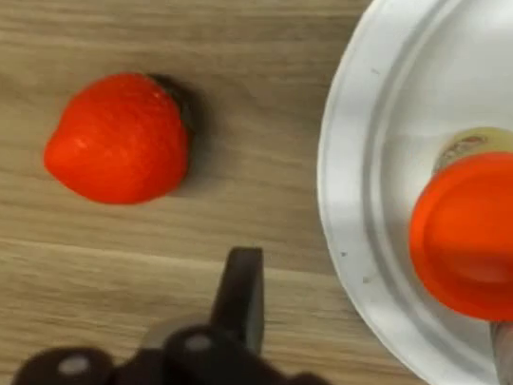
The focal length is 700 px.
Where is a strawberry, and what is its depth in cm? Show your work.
Location: (121, 141)
Edge pixels: (64, 110), (185, 172)
Size in the image = sqrt((185 - 64)^2 + (172 - 110)^2) = 136 px
True size: about 4.2 cm
Depth = focal length * true size / size in the image = 700 * 4.2 / 136 = 21.6 cm
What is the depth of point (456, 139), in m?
0.238
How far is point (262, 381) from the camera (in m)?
0.101
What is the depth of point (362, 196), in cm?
23.7
